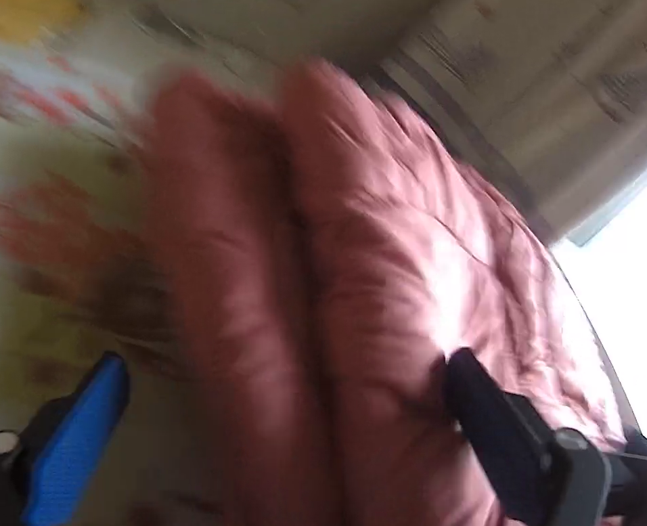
Point (271, 215): less than 20cm from camera? Reply YES or NO.
YES.

distance camera point (176, 487)
Give it in cm.
14.6cm.

How far from the camera would you say point (562, 183) is? Give it in cm.
53.7cm.

Is point (573, 191) or point (174, 464) the nearer one?
Point (174, 464).

Please report the distance between the lens and point (323, 180). Give it in cm.
13.0cm.

What's the camera's distance to point (438, 73)? Give it in cm.
75.7cm.

Determine the distance from point (573, 191) to point (271, 215). Give it in cm.
55.5cm.

